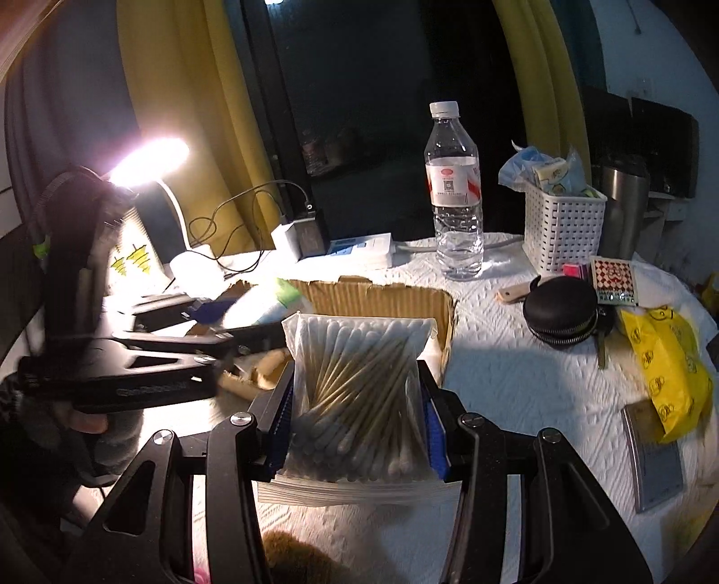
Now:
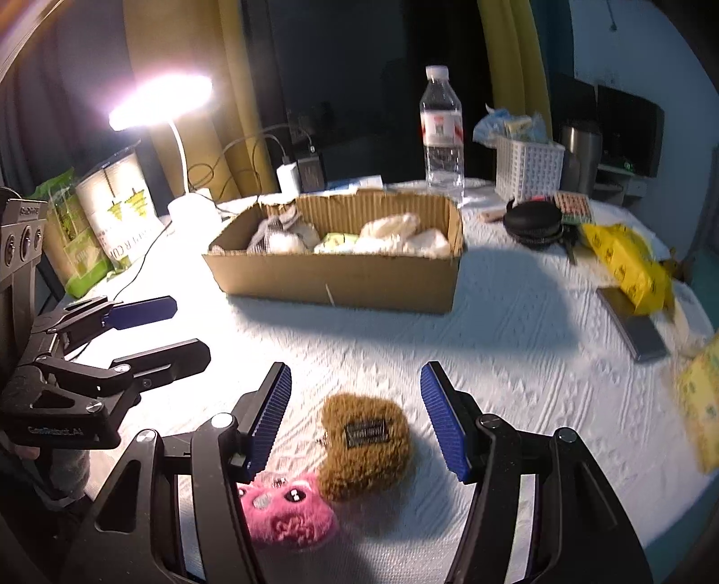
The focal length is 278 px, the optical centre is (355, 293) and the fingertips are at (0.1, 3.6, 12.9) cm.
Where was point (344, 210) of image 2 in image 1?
[328, 299]
